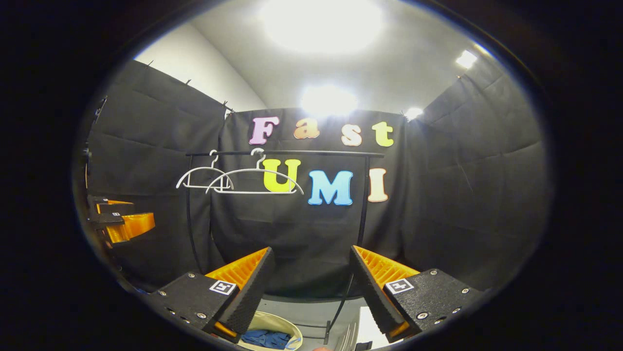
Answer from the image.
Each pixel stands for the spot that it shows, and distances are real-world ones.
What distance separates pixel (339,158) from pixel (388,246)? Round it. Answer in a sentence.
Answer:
The distance of pixel (339,158) from pixel (388,246) is about 0.9 meters.
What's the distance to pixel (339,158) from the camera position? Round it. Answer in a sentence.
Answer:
Measured from the camera, pixel (339,158) is 1.2 meters away.
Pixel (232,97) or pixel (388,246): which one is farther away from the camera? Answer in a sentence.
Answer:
Ranking pixel (232,97) and pixel (388,246) by depth, the farther comes out as pixel (232,97).
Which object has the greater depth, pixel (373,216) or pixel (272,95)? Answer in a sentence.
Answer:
Ranking pixel (373,216) and pixel (272,95) by depth, the farther comes out as pixel (272,95).
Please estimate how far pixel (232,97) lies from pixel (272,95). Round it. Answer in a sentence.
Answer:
From pixel (232,97) to pixel (272,95) it is 1.0 meters.
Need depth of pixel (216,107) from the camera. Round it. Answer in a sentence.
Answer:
In camera coordinates, pixel (216,107) has a depth of 1.2 meters.
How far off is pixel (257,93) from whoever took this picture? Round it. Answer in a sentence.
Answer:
The scene depth at pixel (257,93) is 2.7 meters.
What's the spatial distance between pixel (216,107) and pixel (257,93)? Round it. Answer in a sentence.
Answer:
The vector from pixel (216,107) to pixel (257,93) has a length of 1.9 meters.
